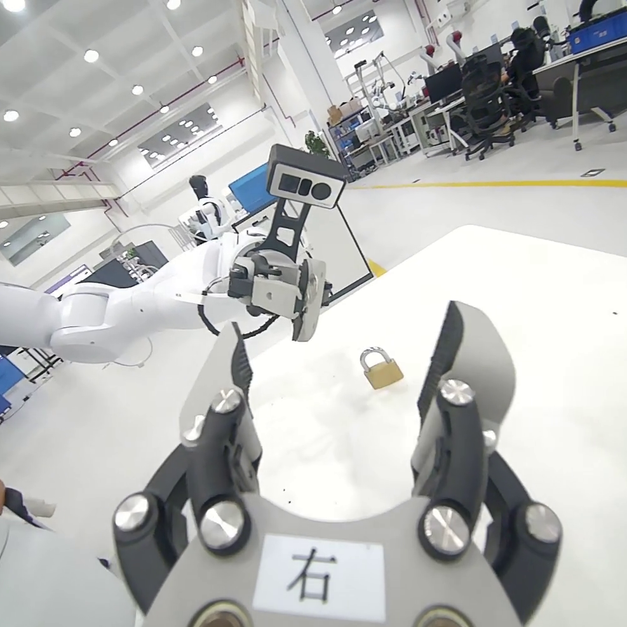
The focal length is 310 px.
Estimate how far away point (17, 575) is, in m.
0.285
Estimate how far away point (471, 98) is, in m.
3.036
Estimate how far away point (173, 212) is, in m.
5.338
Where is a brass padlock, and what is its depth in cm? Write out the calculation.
Pixel: (385, 373)
Endpoints: (365, 374), (392, 359)
Span in the image = √((392 − 365)² + (374 − 359)²) = 31 px
Real span ≈ 4.0 cm
Depth = focal length × real span ÷ span in the image = 310 × 4.0 ÷ 31 = 40.0 cm
